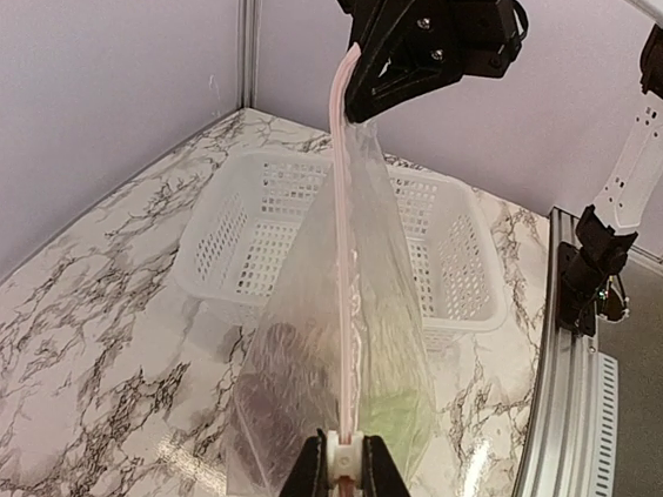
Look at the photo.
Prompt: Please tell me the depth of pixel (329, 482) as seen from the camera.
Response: Around 3.3 inches

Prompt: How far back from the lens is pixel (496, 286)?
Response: Around 15.9 inches

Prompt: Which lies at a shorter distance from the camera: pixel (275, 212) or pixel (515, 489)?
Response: Pixel (515, 489)

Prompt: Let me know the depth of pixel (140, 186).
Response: Around 24.6 inches

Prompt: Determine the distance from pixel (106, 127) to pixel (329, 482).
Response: Around 26.0 inches

